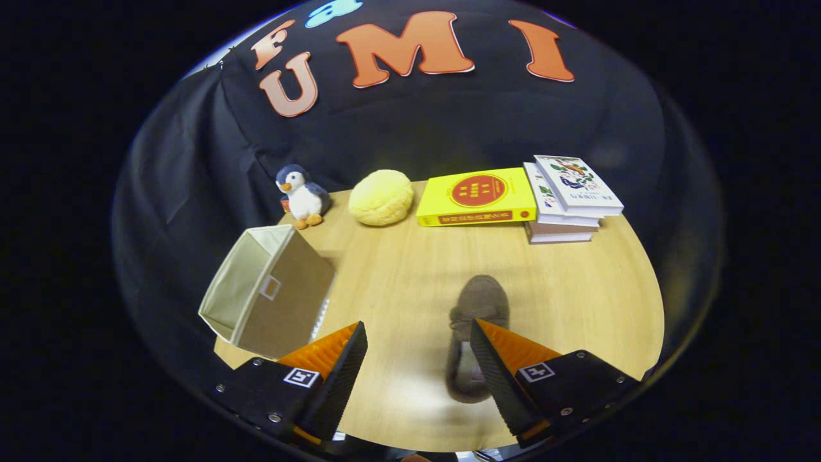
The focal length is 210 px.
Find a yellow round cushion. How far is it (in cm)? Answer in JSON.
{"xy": [381, 197], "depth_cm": 45.7}
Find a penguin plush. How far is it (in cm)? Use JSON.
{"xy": [301, 195], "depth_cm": 55.8}
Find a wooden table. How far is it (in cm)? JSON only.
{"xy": [397, 270], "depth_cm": 41.8}
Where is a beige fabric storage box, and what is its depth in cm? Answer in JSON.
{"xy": [265, 296], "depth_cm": 25.3}
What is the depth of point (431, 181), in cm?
54.3
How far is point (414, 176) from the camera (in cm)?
71.2
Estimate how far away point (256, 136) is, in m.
0.68
